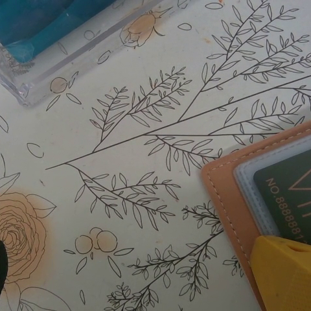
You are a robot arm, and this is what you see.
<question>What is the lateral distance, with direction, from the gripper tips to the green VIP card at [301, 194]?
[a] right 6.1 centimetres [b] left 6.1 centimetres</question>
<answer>a</answer>
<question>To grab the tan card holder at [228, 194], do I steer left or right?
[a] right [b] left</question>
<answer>a</answer>
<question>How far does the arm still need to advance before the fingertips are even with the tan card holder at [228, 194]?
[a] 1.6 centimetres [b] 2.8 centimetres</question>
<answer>a</answer>
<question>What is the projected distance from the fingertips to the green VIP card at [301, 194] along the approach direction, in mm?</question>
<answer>7 millimetres.</answer>
